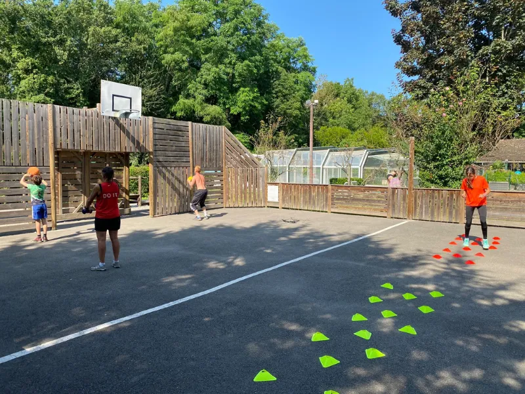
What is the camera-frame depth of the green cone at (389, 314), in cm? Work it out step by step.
Edge pixels: (381, 314), (396, 314)
Actual size parallel to the image plane ≈ 17.3 cm
Size in the image = 396 - 381 = 15 px
Focal length ≈ 390 px
Depth = focal length · actual size / size in the image = 390 · 17.3 / 15 = 449.8 cm
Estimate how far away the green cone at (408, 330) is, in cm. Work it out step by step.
Edge pixels: (399, 328), (416, 334)
Actual size parallel to the image plane ≈ 19.5 cm
Size in the image = √((416 - 399)² + (334 - 328)²) = 18 px
Depth = focal length · actual size / size in the image = 390 · 19.5 / 18 = 422.5 cm
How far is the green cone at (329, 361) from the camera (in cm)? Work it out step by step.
Edge pixels: (319, 361), (339, 361)
Actual size parallel to the image plane ≈ 17.5 cm
Size in the image = 339 - 319 = 20 px
Depth = focal length · actual size / size in the image = 390 · 17.5 / 20 = 341.2 cm
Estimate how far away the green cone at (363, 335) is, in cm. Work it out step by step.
Edge pixels: (354, 332), (369, 339)
Actual size parallel to the image plane ≈ 17.5 cm
Size in the image = √((369 - 354)² + (339 - 332)²) = 17 px
Depth = focal length · actual size / size in the image = 390 · 17.5 / 17 = 401.5 cm
